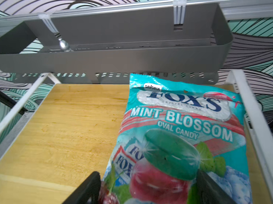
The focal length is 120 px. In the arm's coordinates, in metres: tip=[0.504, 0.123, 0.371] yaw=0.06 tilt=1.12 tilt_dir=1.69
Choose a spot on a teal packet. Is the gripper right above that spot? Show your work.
Teal packet: pixel (180, 136)
Going straight down, the gripper lands at: (148, 183)
Gap right in the picture ~ 0.030 m
Gap up in the picture ~ 0.025 m
Picture right, in the arm's axes = (cos(yaw), sin(yaw)) = (cos(0.06), sin(0.06)) = (0.998, 0.060)
Picture up, in the arm's axes = (-sin(yaw), cos(yaw)) = (-0.060, 0.998)
Move = gap right * picture right + gap up * picture up = 0.030 * (0.998, 0.060) + 0.025 * (-0.060, 0.998) = (0.028, 0.027) m
Goal = tip + move = (0.504, 0.123) + (0.028, 0.027) = (0.532, 0.150) m
Distance to move = sqrt(0.028**2 + 0.027**2) = 0.039 m
Lined up (within 0.02 m)? 0.039 >= 0.02, so no
